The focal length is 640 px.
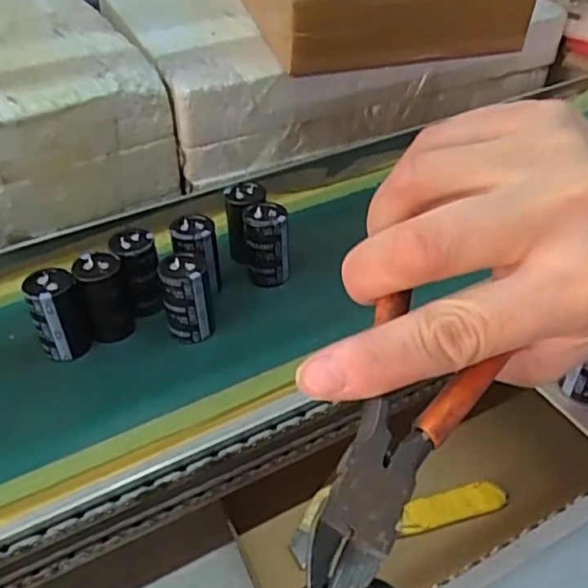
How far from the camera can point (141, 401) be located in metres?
0.365

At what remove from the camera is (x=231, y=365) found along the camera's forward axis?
0.386 metres

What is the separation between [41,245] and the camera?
463 mm

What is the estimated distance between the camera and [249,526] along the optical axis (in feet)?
1.385

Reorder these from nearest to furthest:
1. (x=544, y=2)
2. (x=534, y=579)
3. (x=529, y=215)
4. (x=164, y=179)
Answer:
(x=529, y=215) → (x=534, y=579) → (x=164, y=179) → (x=544, y=2)

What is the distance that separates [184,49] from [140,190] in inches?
5.68

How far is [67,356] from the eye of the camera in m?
0.397

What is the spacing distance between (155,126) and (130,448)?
0.352 metres

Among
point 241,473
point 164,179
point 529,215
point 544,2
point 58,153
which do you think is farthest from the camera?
point 544,2

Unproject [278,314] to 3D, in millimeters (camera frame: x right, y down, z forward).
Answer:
(-10, 14, 429)

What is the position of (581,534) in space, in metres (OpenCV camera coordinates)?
(0.137, 0.115, 0.306)

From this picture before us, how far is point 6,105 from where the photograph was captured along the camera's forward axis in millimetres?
525

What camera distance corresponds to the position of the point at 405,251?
0.578ft

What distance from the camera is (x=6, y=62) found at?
1.898ft

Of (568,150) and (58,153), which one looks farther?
(58,153)

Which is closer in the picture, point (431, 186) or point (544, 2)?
point (431, 186)

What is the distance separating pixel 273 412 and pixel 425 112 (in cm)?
48.8

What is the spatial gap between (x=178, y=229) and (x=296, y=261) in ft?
0.326

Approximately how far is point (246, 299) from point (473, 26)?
1.127 ft

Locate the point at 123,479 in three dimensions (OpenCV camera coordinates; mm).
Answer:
(-91, 98, 335)

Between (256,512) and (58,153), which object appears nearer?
(256,512)

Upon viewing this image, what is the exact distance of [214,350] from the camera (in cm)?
39.8

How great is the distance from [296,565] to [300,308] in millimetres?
167
